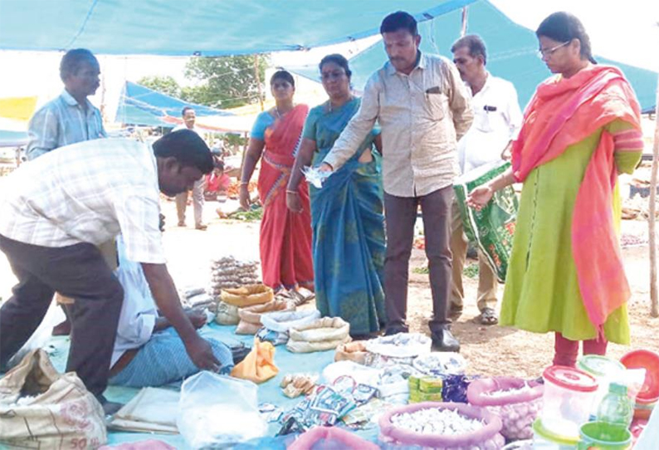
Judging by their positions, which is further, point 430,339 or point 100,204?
point 430,339

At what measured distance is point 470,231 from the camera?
425 centimetres

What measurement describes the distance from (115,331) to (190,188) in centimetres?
69

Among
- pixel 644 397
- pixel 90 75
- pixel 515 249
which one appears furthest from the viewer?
pixel 90 75

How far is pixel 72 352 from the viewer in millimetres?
2680

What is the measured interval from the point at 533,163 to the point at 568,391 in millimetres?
1163

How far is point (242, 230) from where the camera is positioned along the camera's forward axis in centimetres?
1047

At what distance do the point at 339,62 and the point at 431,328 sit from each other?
1.73m

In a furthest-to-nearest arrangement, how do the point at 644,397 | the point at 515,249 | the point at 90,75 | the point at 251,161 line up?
the point at 251,161 > the point at 90,75 > the point at 515,249 > the point at 644,397

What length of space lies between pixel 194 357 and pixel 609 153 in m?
1.93

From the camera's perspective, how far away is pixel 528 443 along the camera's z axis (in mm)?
2162

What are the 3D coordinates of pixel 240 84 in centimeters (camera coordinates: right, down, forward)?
(-593, -934, 4256)

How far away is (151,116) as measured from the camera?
811 inches

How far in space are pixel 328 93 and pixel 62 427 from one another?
2.56 metres

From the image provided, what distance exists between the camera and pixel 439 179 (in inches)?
143

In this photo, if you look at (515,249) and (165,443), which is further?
(515,249)

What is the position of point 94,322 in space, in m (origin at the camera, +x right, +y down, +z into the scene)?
(-0.98, 0.40, 2.66)

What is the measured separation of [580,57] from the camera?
274 cm

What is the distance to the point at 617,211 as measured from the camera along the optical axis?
9.29ft

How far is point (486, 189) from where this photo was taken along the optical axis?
312 cm

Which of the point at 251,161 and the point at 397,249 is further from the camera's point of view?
the point at 251,161

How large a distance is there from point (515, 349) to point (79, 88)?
3306 mm

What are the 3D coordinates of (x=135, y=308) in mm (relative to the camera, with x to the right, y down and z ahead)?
(-948, 408, 3135)
